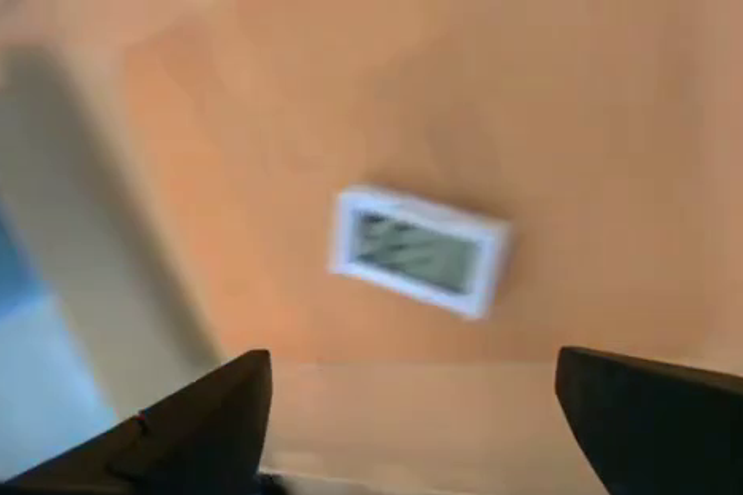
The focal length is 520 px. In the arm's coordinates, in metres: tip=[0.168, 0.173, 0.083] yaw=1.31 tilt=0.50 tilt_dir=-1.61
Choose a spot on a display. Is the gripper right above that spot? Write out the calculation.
Display: at (419, 252)
Where the gripper would land: (528, 229)
Gap right in the image ≈ -0.036 m
Gap up in the image ≈ -0.011 m
Image right, in the arm's axes = (cos(yaw), sin(yaw)) = (cos(1.31), sin(1.31)) = (0.258, 0.966)
Image up, in the arm's axes = (-sin(yaw), cos(yaw)) = (-0.966, 0.258)
Move = gap right × image right + gap up × image up = -0.036 × (0.258, 0.966) + (-0.011) × (-0.966, 0.258) = (0.001, -0.038) m
Goal = tip + move = (0.168, 0.173) + (0.001, -0.038) = (0.169, 0.135) m
Distance to move = √(0.001² + (-0.038)²) = 0.038 m
Lined up (within 0.02 m)? 0.038 ≥ 0.02, so no
